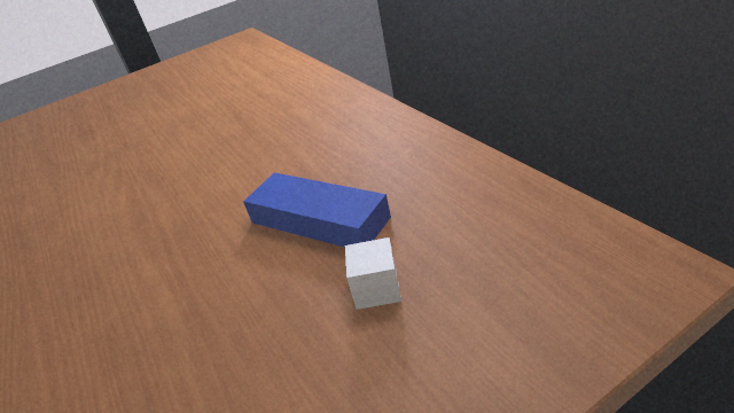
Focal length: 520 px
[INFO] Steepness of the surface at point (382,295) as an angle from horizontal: 90°
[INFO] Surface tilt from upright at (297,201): 90°
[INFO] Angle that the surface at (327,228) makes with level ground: 90°
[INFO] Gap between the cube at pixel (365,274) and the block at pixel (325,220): 1.1 in
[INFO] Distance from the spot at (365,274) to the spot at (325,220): 3.5 in
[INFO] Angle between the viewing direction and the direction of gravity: 53°
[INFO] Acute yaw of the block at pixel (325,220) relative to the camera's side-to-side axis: 30°
